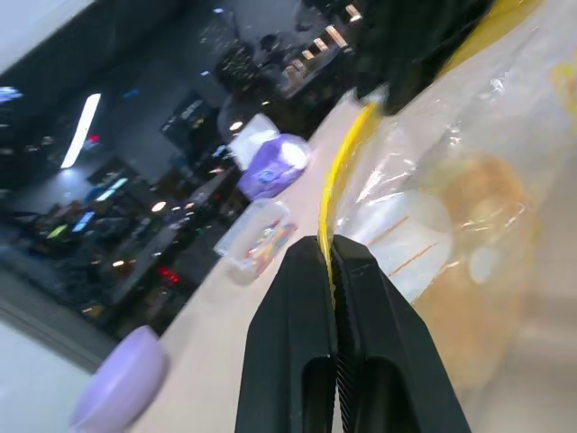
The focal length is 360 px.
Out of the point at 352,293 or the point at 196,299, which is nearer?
the point at 352,293

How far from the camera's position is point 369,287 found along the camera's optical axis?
7.2 centimetres

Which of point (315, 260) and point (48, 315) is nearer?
point (315, 260)

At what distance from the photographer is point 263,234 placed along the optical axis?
535 mm

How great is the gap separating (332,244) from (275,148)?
0.580m

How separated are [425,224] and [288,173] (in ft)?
1.702

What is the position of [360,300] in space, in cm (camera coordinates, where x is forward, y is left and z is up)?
(6.8, -1.3, -1.5)

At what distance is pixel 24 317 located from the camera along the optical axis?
0.576 meters

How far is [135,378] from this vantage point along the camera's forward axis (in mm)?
429

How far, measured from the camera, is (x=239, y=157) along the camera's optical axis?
2.332ft

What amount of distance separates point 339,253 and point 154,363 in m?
0.443

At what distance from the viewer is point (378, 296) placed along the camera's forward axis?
0.229ft

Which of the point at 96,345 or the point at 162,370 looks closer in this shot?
the point at 162,370

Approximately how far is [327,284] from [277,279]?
0.011m

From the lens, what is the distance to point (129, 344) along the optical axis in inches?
19.77

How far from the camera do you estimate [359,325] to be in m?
0.064

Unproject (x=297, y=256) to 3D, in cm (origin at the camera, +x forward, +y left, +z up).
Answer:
(8.1, -0.2, -0.8)
